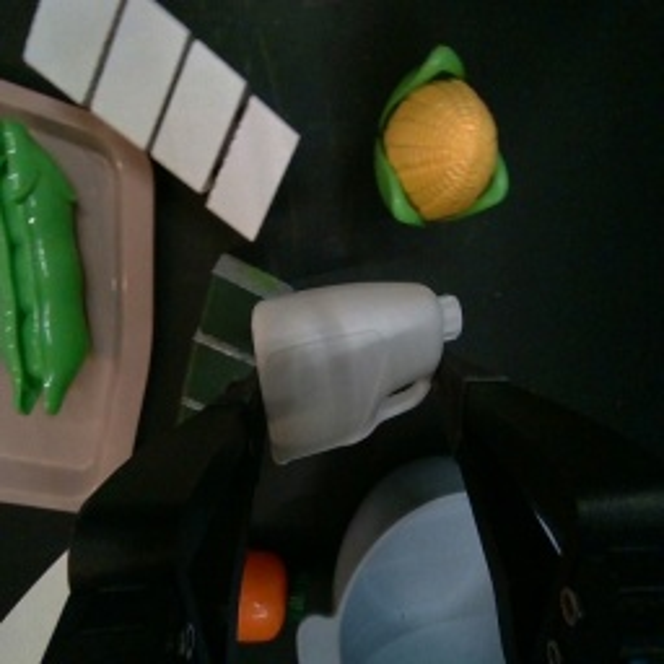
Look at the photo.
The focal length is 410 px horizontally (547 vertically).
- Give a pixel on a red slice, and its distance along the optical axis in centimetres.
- Not found
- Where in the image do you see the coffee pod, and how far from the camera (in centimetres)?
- Can't see any coffee pod
- What is the distance between the camera and the point at column 317, row 151?
- 20.7 cm
- how far apart the pink tray at column 32, row 442 and the point at column 517, row 123
- 28.9 cm
- I'd like the distance from the camera to the point at column 99, row 242.
- 19.8 cm
